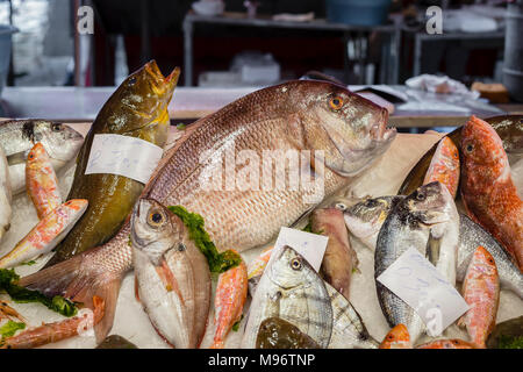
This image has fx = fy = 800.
The real width of the fish lying on ice @ (239, 207) is roughly 0.23 m.
In reality, the silver sea bass @ (422, 235) is 0.13 m wide.
